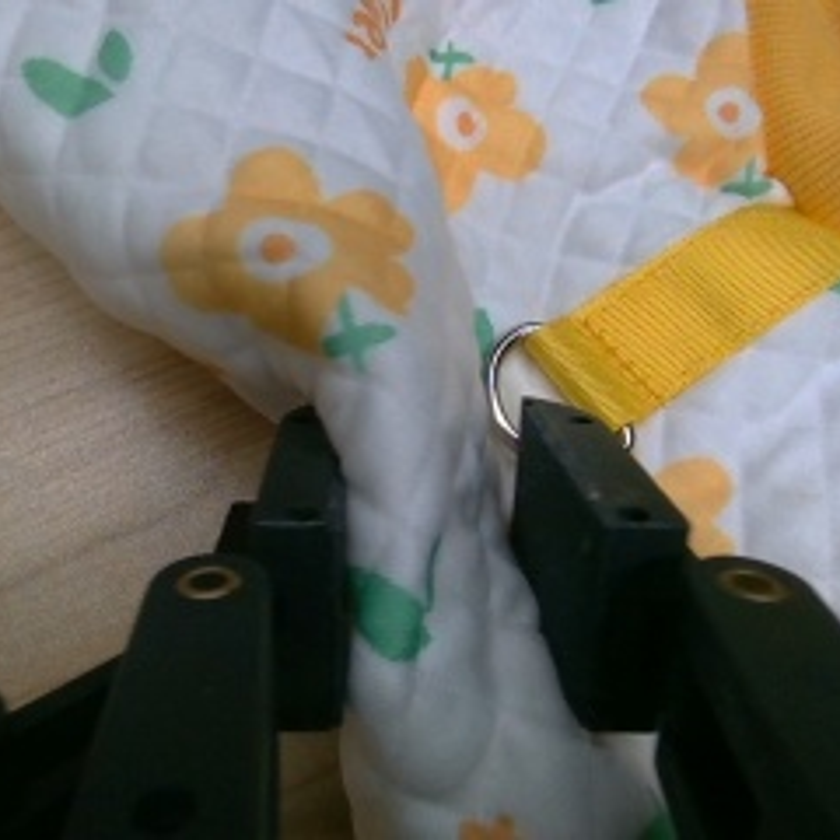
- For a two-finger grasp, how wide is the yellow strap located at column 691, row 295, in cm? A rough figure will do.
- I'd say 2 cm.
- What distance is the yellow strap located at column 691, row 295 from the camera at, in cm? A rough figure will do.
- I'd estimate 12 cm.
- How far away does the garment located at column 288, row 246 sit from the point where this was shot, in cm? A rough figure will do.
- 8 cm, roughly.
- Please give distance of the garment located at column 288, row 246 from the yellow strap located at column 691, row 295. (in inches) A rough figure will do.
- Around 3 in, point to point.
